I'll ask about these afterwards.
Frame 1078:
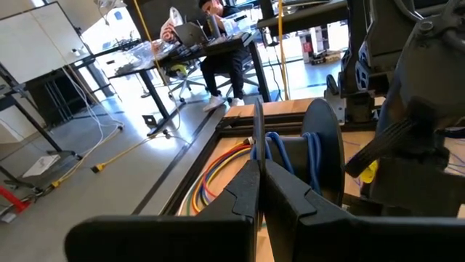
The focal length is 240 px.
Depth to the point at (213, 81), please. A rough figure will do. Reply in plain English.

Relative to the camera, the point at (213, 81) sits at a depth of 3.0 m.

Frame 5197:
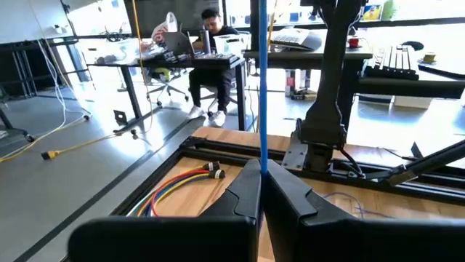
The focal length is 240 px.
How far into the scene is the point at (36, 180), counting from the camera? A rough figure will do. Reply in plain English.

Measured from the camera, the point at (36, 180) is 1.8 m away.

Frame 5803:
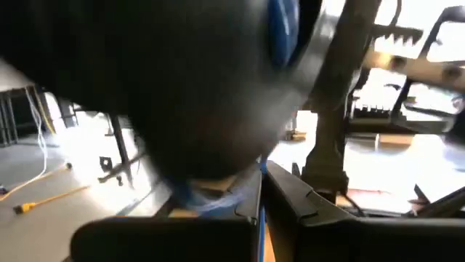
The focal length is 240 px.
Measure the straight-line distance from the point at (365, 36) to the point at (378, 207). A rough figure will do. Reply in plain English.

distance from the point at (365, 36) to the point at (378, 207) is roughly 0.6 m

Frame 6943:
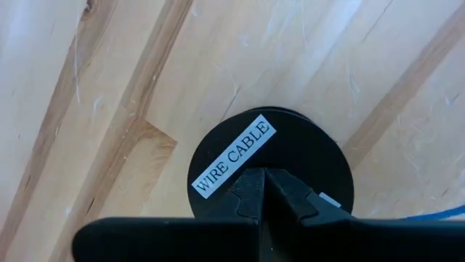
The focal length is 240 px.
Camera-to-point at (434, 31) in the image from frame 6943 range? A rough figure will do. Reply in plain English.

The depth of the point at (434, 31) in the image from frame 6943 is 0.1 m.

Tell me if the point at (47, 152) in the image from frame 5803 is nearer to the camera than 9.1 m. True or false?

True

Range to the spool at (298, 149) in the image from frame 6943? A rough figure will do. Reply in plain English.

The estimated depth of the spool at (298, 149) in the image from frame 6943 from the camera is 0.1 m.

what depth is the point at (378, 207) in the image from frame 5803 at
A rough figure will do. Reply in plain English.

In camera coordinates, the point at (378, 207) in the image from frame 5803 has a depth of 0.6 m.

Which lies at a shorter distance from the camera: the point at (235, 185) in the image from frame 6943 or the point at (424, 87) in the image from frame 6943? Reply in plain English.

Between the point at (235, 185) in the image from frame 6943 and the point at (424, 87) in the image from frame 6943, the lens is nearest to the point at (235, 185) in the image from frame 6943.

